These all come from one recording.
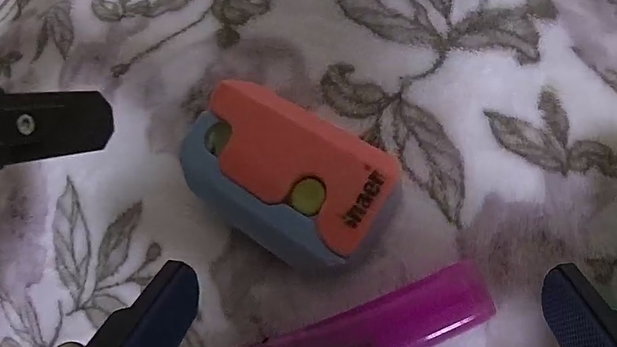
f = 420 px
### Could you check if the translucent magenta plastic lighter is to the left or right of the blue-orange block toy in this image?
Right

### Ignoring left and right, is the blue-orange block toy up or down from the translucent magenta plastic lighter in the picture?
Up

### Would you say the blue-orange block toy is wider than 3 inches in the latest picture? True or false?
False

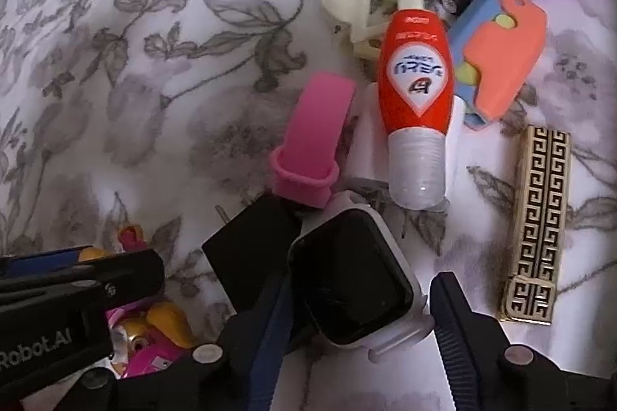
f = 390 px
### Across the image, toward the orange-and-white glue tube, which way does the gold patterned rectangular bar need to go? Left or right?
Left

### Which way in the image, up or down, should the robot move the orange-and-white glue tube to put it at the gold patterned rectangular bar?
Down

